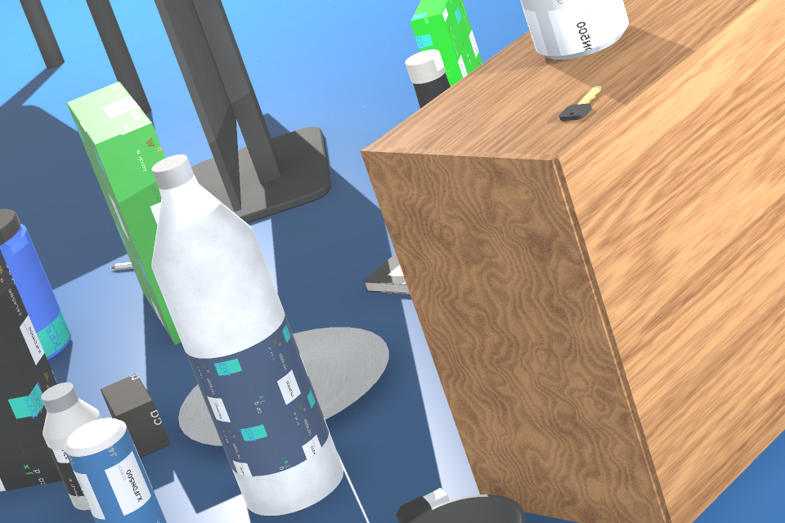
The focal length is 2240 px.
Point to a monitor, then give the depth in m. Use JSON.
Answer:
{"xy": [229, 99], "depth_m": 2.511}

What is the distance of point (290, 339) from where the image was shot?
1.842m

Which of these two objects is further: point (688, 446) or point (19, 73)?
point (19, 73)

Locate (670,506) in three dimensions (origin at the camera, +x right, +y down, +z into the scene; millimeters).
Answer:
(205, 180, 1646)

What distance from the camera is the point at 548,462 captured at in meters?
1.702

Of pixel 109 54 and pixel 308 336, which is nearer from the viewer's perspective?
pixel 308 336

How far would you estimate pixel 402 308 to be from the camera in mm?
2159

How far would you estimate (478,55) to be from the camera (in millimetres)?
2379

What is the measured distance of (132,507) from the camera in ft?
5.934

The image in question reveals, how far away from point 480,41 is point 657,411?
122.4 centimetres

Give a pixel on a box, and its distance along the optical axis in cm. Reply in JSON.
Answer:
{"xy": [136, 413], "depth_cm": 203.3}

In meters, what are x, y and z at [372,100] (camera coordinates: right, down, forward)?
(-0.024, -0.196, 2.717)

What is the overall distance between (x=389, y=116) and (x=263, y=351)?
0.873m

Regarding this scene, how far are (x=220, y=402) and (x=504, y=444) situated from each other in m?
0.253

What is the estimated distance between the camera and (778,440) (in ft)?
5.678

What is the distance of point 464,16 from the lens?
235.3 centimetres

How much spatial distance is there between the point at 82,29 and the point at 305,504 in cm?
168.9

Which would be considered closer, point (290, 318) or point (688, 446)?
point (688, 446)

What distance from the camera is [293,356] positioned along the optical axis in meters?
1.841
